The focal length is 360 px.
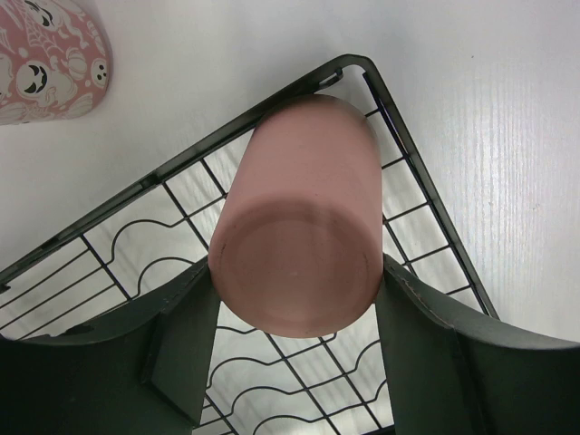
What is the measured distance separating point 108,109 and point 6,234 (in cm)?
16.2

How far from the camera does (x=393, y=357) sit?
0.11m

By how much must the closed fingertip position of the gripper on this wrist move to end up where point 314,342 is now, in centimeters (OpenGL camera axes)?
(1.6, -8.2, -13.9)

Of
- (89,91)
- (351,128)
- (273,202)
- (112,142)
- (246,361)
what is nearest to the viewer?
(273,202)

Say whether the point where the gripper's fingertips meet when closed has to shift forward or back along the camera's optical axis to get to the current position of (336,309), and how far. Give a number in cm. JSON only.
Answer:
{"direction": "back", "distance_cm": 2.3}

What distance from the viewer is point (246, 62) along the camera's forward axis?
247 millimetres

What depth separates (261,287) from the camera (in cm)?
12.6

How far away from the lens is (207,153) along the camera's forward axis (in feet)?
0.82

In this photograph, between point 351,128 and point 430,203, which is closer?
point 351,128

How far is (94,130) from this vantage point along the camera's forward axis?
278mm

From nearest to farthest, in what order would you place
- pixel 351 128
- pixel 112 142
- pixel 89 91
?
pixel 351 128
pixel 89 91
pixel 112 142

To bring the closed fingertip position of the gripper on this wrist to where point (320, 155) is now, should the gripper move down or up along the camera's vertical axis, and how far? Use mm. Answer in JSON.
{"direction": "up", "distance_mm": 43}

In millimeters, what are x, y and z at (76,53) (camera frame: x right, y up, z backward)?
(-139, 105, -223)

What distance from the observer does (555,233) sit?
10.13 inches

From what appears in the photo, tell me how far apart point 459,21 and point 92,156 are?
11.26 inches

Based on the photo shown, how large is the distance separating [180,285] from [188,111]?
191 millimetres

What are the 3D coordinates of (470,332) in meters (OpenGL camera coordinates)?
(0.035, -0.023, -0.070)

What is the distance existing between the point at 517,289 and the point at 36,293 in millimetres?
407

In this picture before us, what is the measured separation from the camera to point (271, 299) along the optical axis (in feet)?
0.42

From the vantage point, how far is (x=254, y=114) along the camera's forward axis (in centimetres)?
22.6

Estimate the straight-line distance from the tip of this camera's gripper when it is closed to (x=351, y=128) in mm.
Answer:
79

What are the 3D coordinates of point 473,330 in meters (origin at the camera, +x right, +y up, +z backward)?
(0.037, -0.023, -0.072)

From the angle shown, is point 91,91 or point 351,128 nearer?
point 351,128

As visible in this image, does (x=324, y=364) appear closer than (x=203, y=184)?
No

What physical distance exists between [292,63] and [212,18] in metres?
0.06

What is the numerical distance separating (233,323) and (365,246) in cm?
20.6

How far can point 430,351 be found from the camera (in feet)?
0.27
